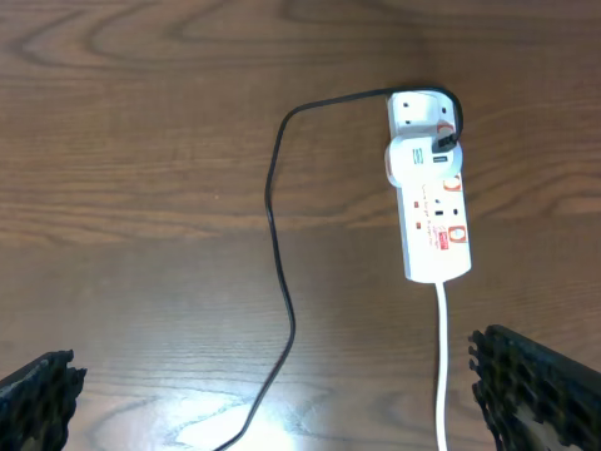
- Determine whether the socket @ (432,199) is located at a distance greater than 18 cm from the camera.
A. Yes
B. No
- A
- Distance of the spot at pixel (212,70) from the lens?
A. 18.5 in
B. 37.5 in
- A
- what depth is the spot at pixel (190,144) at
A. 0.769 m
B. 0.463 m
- B
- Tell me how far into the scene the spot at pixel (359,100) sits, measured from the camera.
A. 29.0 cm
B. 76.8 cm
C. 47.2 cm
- C
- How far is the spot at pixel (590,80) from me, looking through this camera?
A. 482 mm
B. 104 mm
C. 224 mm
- A
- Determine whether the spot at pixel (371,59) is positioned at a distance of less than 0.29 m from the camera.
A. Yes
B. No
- B
